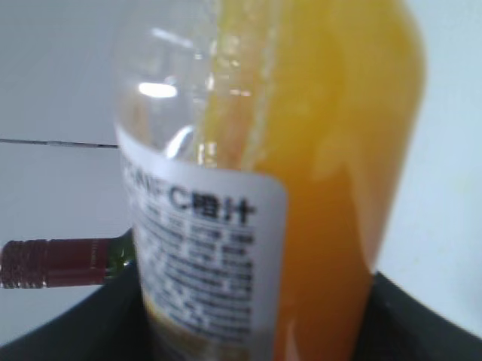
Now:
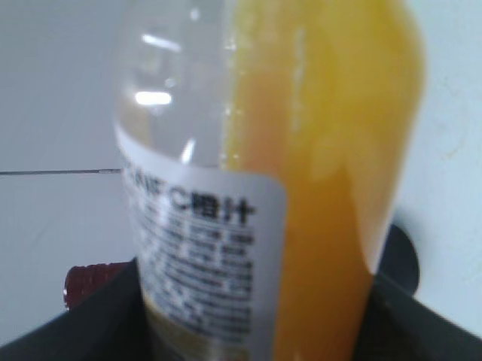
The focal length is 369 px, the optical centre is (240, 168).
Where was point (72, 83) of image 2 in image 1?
[23, 47]
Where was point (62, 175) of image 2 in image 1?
[6, 144]
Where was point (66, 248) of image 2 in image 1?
[7, 222]
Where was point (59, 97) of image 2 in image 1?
[7, 60]
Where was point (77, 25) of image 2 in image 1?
out of view
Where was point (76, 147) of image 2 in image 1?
[23, 116]
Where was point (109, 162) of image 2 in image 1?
[59, 134]
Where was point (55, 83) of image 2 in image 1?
[4, 45]
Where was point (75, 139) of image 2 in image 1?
[23, 107]
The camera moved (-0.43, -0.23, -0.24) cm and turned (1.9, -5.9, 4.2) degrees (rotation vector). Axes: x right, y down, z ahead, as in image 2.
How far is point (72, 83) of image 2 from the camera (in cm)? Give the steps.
Match in image 1: (23, 47)
Lens distortion: small
Without the rotation = (23, 47) rotated by (-1.9, 5.9, -4.2) degrees = (66, 80)
Disparity in x = 66 - 72 = -6 px, too small to triangulate
Depth ≈ 36.2 cm
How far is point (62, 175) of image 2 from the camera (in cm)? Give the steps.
Match in image 1: (6, 144)
Lens distortion: small
Without the rotation = (6, 144) rotated by (-1.9, 5.9, -4.2) degrees = (56, 172)
Disparity in x = 56 - 62 = -6 px, too small to triangulate
Depth ≈ 37.6 cm
